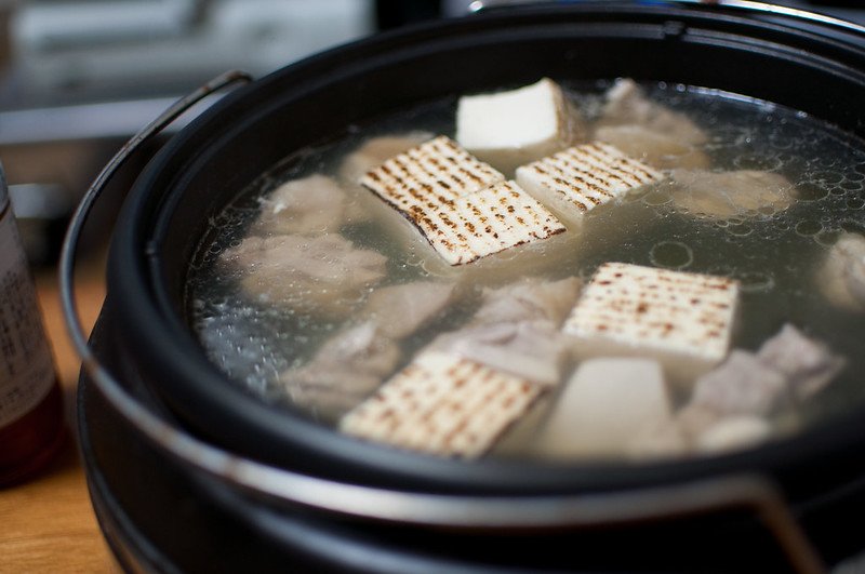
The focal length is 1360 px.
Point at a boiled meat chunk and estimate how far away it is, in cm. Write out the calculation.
Position in the image: (745, 396)
Opposite edges: (637, 454), (825, 348)
Size in the image = √((825 - 637)² + (454 - 348)²) = 216 px
Real size ≈ 6.4 cm
Distance = focal length × real size / size in the image = 1360 × 6.4 / 216 = 40.3 cm
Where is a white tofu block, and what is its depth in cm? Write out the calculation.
Position in the image: (441, 408)
Opposite edges: (342, 421), (541, 392)
Size in the image = √((541 - 342)² + (421 - 392)²) = 201 px
Real size ≈ 5.9 cm
Distance = focal length × real size / size in the image = 1360 × 5.9 / 201 = 39.9 cm
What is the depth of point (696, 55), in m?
0.561
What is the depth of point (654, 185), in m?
0.504
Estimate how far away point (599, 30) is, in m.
0.565
